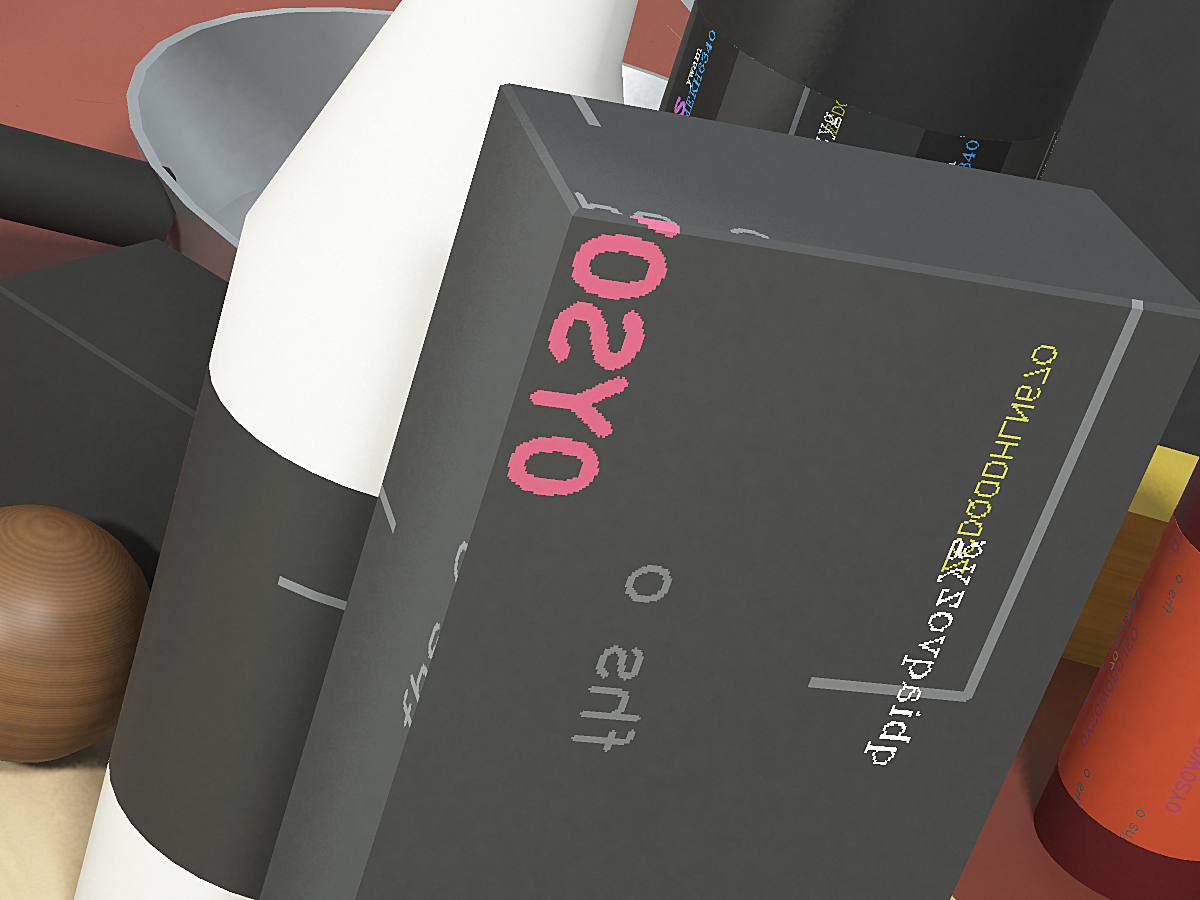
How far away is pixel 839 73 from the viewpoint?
18.01 inches

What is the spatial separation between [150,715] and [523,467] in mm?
124

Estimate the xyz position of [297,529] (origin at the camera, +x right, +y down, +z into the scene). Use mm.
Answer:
(-44, 11, 361)

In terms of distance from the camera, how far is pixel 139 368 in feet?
1.543

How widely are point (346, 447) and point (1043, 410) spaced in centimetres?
10.2

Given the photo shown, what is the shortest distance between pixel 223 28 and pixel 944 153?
303 millimetres

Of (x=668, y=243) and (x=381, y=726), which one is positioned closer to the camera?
(x=668, y=243)

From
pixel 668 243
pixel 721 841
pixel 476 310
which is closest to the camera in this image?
pixel 668 243

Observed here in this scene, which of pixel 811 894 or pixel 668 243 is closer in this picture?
pixel 668 243

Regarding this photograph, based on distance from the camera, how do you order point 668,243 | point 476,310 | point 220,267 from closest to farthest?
point 668,243 < point 476,310 < point 220,267

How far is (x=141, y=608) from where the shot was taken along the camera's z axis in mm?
455

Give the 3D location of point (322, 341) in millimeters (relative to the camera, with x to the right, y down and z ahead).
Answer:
(-39, -15, 350)

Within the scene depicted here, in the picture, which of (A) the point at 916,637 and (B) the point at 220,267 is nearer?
(A) the point at 916,637

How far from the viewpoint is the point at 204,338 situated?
1.603 feet

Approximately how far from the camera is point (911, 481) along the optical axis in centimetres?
30.6

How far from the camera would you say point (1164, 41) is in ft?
3.665

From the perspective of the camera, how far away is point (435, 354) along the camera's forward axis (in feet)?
1.030

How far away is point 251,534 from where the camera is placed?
0.366 metres

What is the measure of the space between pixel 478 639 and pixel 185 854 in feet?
0.360

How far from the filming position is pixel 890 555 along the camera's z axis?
31.1 centimetres

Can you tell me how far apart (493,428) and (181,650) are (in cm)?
11.0

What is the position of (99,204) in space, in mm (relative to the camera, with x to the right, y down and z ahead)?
(-119, -58, 596)

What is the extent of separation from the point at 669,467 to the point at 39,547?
0.608 ft
